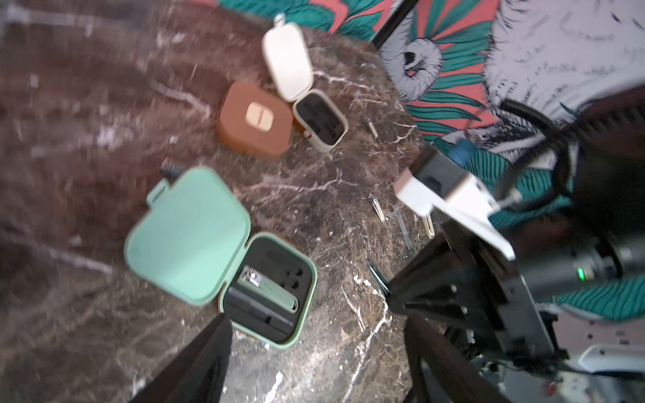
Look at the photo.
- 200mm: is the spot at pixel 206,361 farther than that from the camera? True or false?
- false
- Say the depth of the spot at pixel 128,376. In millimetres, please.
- 204mm
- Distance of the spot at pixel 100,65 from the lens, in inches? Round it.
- 11in
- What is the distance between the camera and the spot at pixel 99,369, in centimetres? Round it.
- 20cm
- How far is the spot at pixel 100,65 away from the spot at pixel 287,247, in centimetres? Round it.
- 32cm
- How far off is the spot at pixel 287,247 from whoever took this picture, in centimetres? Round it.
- 31cm
